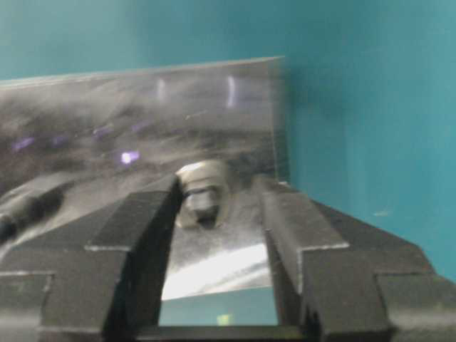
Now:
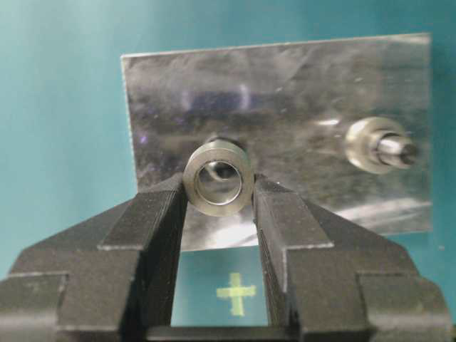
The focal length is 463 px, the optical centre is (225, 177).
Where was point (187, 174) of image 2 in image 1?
moved
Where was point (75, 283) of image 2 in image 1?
on the gripper
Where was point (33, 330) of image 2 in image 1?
on the gripper
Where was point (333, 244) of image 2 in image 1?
on the gripper
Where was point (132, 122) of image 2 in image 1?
out of view
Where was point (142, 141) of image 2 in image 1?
out of view
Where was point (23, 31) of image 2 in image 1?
out of view
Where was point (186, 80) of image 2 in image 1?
out of view
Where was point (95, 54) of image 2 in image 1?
out of view
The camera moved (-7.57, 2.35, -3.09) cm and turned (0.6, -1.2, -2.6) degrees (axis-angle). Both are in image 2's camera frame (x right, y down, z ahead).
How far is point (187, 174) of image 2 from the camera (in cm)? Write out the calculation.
In image 1: it moved, so can't triangulate
Depth ≈ 14.7 cm
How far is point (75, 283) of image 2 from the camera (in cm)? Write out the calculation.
In image 1: it moves with the camera, so can't triangulate
Depth ≈ 7.9 cm
